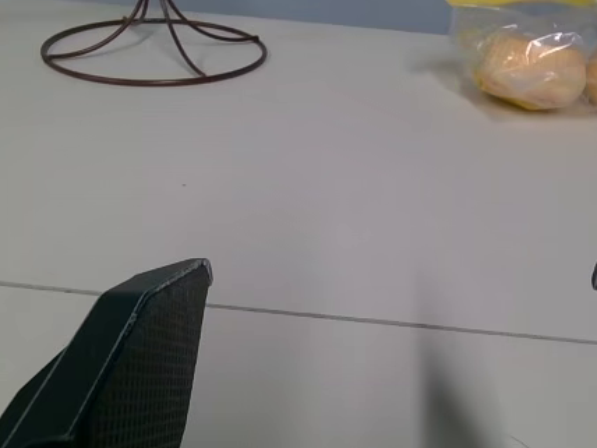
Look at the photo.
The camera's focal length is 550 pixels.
How much distance separates the camera from pixel column 516, row 91? Measure in centimetres.
That's 37.1 cm.
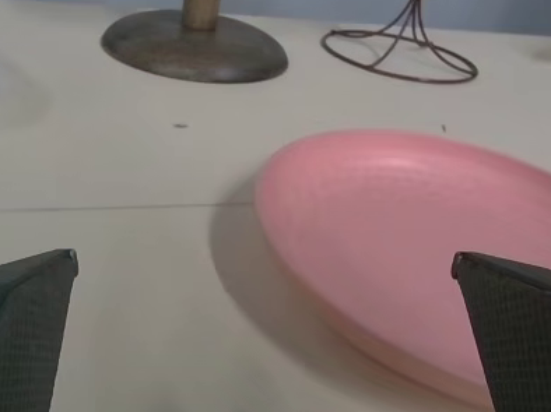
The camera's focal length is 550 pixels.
How much distance separates the camera from pixel column 220, row 411? Measure in centimetres.
That's 17.5 cm.
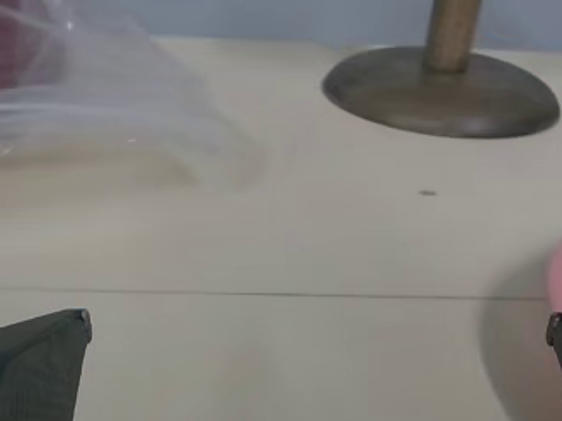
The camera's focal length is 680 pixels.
How much distance separates the camera from pixel column 508, row 295? Measure in centimetres.
That's 27.2 cm.
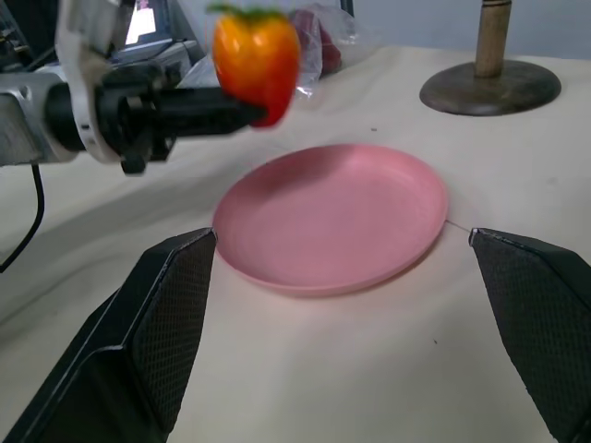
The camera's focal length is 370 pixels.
How much distance separates the camera from pixel column 257, row 290? Measure in centimetres.
That's 27.2 cm.
